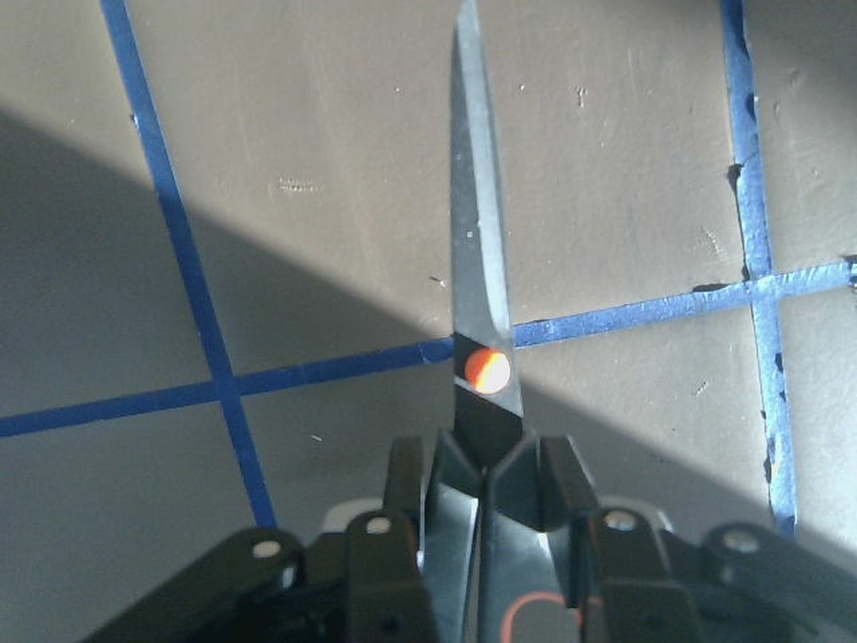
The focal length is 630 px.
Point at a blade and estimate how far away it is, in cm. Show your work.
Location: (486, 418)
Endpoints: (451, 234), (503, 233)
Size in pixels = sqrt((503 - 451)^2 + (234 - 233)^2) = 52 px
Actual size ≈ 1.2 cm
Depth = focal length * actual size / size in pixels = 630 * 1.2 / 52 = 14.5 cm
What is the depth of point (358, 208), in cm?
26.5
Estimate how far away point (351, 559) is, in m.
0.097
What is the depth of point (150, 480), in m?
0.300
